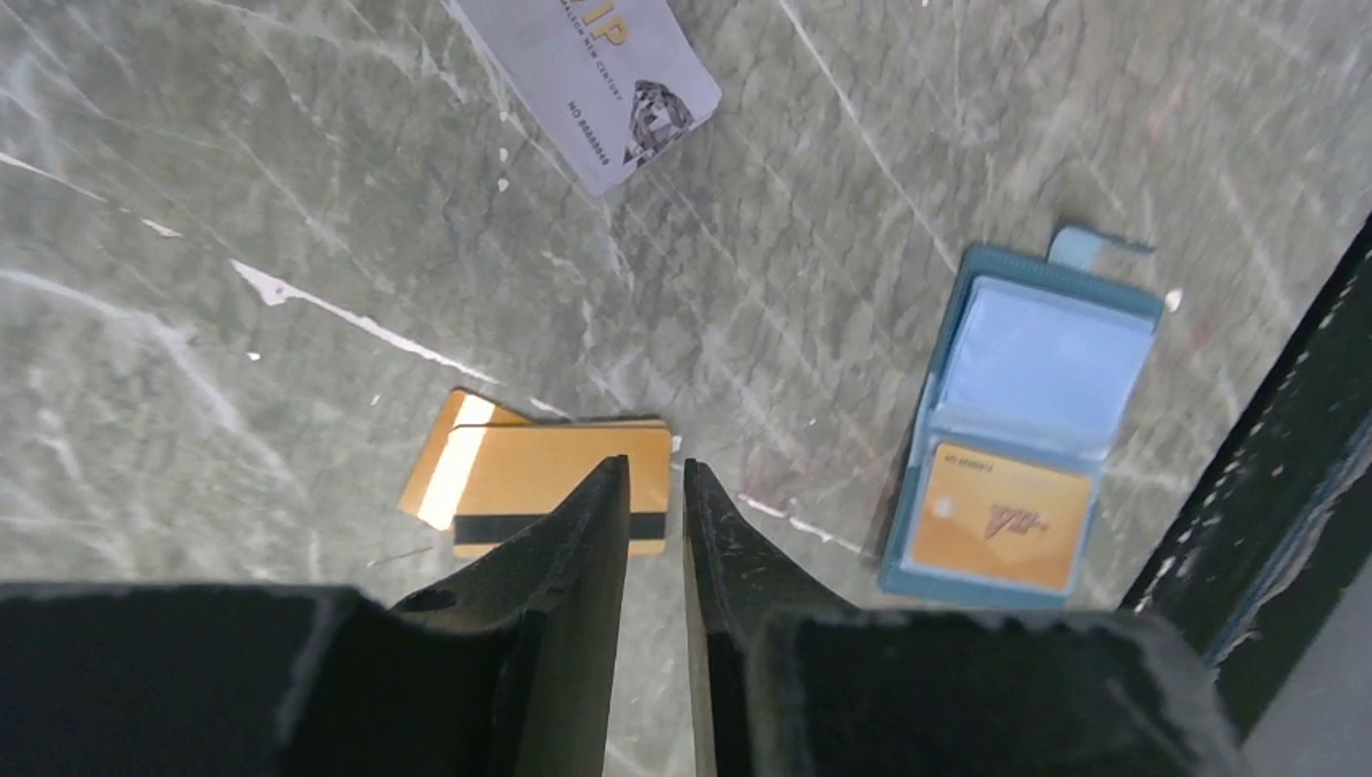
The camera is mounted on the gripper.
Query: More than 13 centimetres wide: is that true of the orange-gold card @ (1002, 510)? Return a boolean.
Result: False
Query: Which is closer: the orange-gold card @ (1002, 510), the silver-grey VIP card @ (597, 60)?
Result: The silver-grey VIP card.
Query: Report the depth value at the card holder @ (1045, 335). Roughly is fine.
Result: 30 centimetres.
